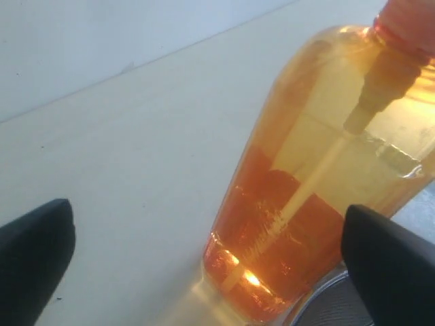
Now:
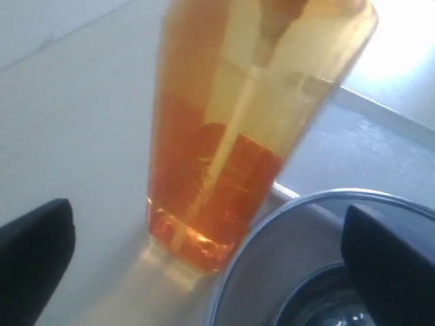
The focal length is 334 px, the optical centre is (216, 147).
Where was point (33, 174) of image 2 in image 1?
[101, 189]
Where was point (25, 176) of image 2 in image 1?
[93, 190]
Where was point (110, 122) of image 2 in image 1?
[175, 150]
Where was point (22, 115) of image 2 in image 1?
[98, 132]
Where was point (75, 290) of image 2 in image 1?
[125, 312]
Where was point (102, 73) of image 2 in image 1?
[172, 102]
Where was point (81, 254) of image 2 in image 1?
[134, 276]
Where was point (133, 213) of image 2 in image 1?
[187, 244]
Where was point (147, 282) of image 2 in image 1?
[193, 318]
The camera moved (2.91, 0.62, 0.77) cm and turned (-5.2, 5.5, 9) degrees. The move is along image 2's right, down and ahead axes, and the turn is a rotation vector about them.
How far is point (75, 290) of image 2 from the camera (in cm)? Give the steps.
Match in image 1: (125, 312)
Lens distortion: small
Without the rotation = (125, 312) rotated by (5.2, -5.5, -9) degrees = (119, 294)
Disparity in x = 119 - 75 = 44 px
Pixels from centre = 119 - 216 = -97 px
Depth = (focal length * move right - pixels from centre * move ahead) / disparity = (334 * 2.91 - (-97) * 0.77) / 44 = (971.94 - (-74.69)) / 44 = 1046.63 / 44 = 23.8 cm
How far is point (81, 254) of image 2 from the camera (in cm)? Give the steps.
Match in image 1: (134, 276)
Lens distortion: small
Without the rotation = (134, 276) rotated by (5.2, -5.5, -9) degrees = (121, 259)
Disparity in x = 121 - 81 = 40 px
Pixels from centre = 121 - 216 = -95 px
Depth = (focal length * move right - pixels from centre * move ahead) / disparity = (334 * 2.91 - (-95) * 0.77) / 40 = (971.94 - (-73.15)) / 40 = 1045.09 / 40 = 26.1 cm
